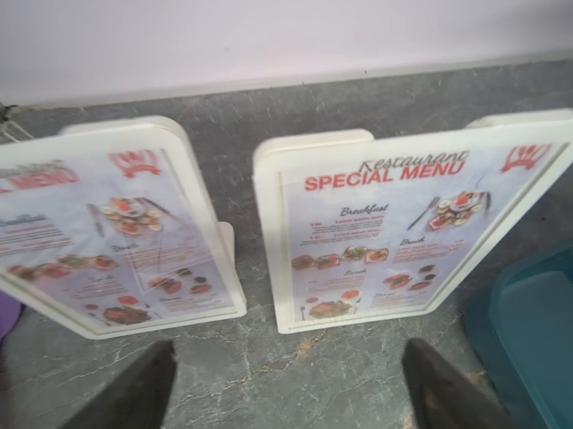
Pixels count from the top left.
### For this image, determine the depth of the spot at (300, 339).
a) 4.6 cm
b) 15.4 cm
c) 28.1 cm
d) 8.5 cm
c) 28.1 cm

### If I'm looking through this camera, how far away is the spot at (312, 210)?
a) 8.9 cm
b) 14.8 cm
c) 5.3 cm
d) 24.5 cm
b) 14.8 cm

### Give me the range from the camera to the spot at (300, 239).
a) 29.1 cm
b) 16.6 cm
b) 16.6 cm

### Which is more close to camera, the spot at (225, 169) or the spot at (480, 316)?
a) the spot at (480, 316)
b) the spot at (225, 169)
a) the spot at (480, 316)

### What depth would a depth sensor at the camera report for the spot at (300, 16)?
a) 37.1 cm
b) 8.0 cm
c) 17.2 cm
a) 37.1 cm

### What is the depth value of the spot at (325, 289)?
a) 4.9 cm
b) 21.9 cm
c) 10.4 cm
b) 21.9 cm

